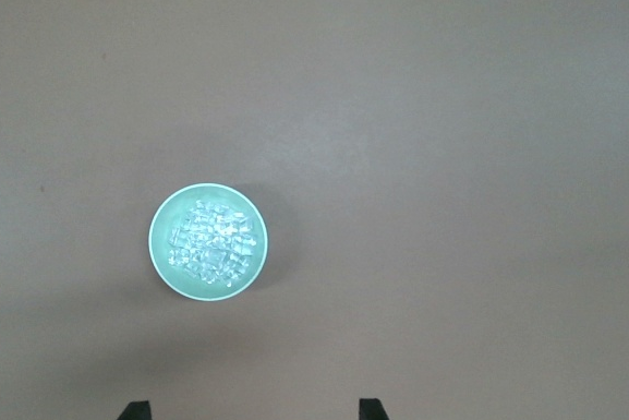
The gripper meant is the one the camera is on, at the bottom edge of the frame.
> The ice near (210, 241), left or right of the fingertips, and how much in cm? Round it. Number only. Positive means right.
-7
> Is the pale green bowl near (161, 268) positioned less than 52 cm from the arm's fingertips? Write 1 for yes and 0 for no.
1
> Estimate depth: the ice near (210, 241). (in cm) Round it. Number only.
51
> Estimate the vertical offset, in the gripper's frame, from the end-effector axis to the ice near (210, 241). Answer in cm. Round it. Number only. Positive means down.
-4
